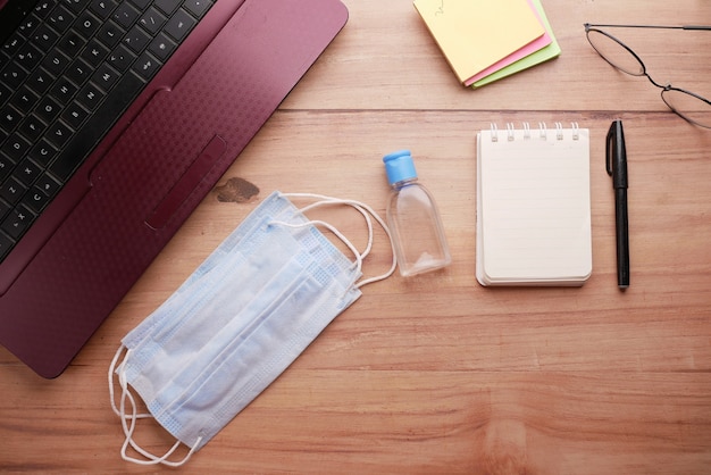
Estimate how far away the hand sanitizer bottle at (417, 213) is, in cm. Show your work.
Edges: (395, 151), (427, 272)
Actual size across the view ≈ 15.3 cm
Apparent size = √((427 - 395)² + (272 - 151)²) = 125 px
Focal length ≈ 640 px
Distance from the camera = focal length · actual size / apparent size = 640 · 15.3 / 125 = 78.3 cm
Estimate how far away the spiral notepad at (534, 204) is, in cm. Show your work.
Edges: (540, 123), (540, 286)
Actual size across the view ≈ 19.3 cm
Apparent size = 286 - 123 = 163 px
Distance from the camera = focal length · actual size / apparent size = 640 · 19.3 / 163 = 75.8 cm
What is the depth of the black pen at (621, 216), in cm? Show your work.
Edges: (613, 121), (625, 289)
Actual size across the view ≈ 20.0 cm
Apparent size = √((625 - 613)² + (289 - 121)²) = 168 px
Distance from the camera = focal length · actual size / apparent size = 640 · 20.0 / 168 = 76.2 cm
